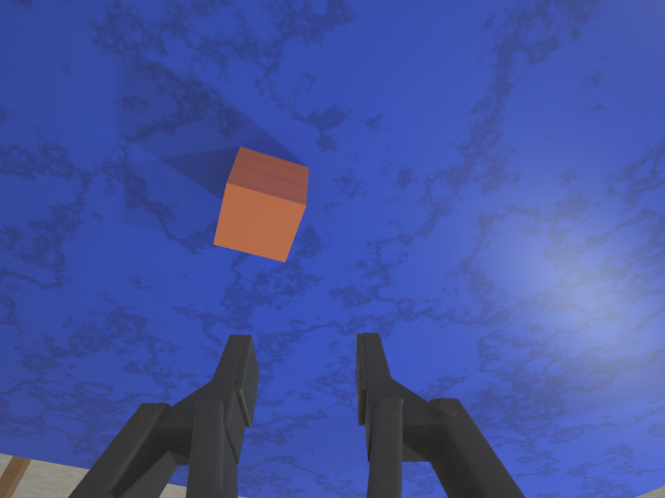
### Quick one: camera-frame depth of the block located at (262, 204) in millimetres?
Roughly 229 mm from the viewpoint.

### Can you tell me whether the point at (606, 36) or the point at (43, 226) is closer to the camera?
The point at (606, 36) sits closer.

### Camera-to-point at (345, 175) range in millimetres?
Somewhere near 269 mm.

